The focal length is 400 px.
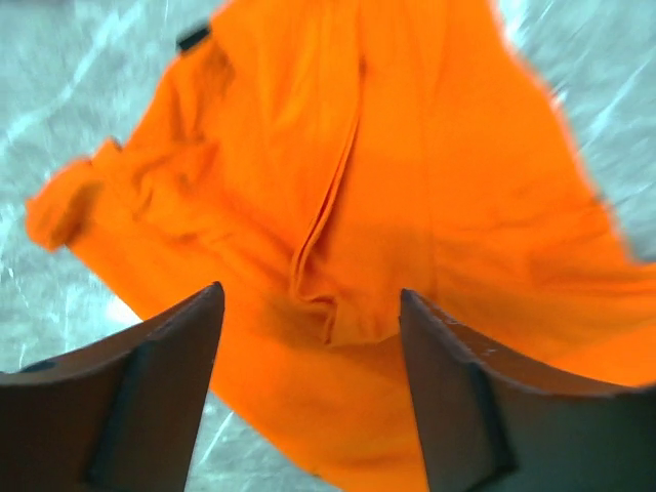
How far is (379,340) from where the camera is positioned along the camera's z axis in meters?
0.196

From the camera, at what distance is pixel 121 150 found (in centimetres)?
17.3

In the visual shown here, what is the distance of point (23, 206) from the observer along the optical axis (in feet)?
0.649

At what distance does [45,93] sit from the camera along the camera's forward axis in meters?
0.194

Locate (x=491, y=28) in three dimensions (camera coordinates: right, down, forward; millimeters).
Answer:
(81, -108, 195)

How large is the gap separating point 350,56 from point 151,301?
150mm

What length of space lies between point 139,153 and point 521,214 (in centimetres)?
18.1

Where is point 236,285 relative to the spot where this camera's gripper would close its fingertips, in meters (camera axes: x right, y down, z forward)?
(-0.039, 0.001, 0.050)

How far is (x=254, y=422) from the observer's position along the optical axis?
207mm

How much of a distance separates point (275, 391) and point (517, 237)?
0.476 feet

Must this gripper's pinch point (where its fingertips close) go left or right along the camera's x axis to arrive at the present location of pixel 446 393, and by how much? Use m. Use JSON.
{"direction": "right", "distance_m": 0.033}

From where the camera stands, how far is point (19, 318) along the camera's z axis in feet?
0.663

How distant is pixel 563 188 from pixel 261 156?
15.2cm

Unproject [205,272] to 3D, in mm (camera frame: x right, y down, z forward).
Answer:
(-59, 11, 196)

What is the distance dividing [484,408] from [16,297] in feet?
0.744

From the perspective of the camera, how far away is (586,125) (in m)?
0.207

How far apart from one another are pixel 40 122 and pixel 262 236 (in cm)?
12.4

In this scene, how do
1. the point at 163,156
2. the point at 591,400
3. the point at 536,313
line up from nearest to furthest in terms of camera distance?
the point at 591,400, the point at 163,156, the point at 536,313

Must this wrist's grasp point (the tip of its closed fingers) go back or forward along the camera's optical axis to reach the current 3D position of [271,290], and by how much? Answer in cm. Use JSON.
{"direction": "forward", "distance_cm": 4.7}

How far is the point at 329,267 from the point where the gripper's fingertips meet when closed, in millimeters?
47

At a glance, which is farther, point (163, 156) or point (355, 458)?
point (355, 458)

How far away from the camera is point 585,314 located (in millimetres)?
198

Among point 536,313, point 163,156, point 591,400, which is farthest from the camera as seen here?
point 536,313

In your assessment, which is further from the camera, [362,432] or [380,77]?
[362,432]

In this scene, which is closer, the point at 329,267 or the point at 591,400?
the point at 591,400

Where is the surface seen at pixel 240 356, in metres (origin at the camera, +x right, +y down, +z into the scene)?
(-0.044, 0.055, 0.203)

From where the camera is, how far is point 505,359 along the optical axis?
8.3 cm
